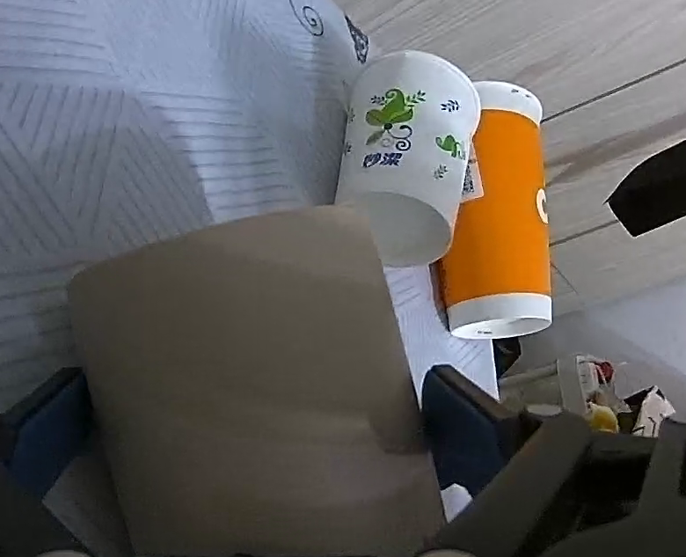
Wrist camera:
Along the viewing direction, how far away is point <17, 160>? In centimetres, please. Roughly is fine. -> ~15cm
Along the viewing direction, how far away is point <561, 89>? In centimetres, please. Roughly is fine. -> ~75cm
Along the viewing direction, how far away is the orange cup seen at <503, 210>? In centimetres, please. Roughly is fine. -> ~35cm
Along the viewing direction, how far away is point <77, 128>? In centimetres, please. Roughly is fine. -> ~18cm
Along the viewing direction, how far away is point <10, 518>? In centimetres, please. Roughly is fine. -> ~7cm
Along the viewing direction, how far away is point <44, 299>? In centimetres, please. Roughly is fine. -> ~15cm
